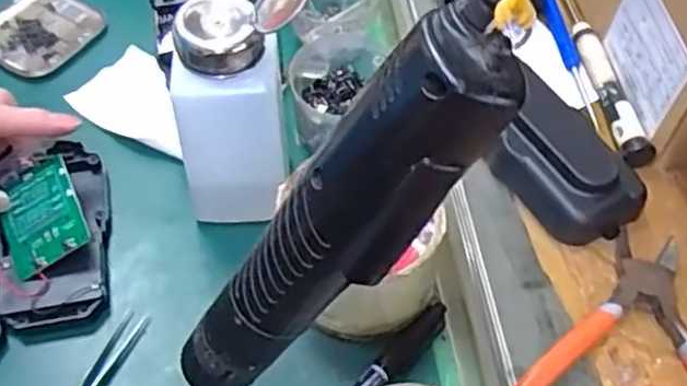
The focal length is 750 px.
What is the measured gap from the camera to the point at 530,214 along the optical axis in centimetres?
36.5

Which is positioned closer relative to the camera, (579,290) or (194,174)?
(579,290)

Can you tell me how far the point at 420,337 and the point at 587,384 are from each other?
0.306 ft

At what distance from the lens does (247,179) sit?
15.70 inches

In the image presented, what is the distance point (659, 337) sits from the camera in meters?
0.328

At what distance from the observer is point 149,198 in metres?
0.428

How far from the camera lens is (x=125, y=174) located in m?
0.438

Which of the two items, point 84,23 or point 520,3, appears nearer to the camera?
point 520,3

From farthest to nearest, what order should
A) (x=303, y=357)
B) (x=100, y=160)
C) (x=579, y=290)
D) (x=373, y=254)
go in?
(x=100, y=160) → (x=303, y=357) → (x=579, y=290) → (x=373, y=254)

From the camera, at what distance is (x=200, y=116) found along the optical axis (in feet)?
1.172

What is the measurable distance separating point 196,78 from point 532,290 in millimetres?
180

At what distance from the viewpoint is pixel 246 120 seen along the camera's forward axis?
363 millimetres

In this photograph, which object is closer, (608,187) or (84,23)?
(608,187)

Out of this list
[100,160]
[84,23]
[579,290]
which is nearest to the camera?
[579,290]

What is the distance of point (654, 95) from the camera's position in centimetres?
37.2

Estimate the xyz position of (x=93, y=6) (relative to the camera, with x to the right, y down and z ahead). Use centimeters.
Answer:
(-17.1, -12.8, 51.3)

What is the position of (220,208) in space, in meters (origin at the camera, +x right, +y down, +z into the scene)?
(-0.067, 0.008, 0.412)

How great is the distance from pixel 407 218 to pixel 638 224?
7.25 inches

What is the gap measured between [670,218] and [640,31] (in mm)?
96

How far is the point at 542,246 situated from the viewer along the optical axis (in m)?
0.355

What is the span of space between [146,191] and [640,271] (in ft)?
0.873

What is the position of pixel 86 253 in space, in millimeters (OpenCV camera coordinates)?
(-133, 31, 391)
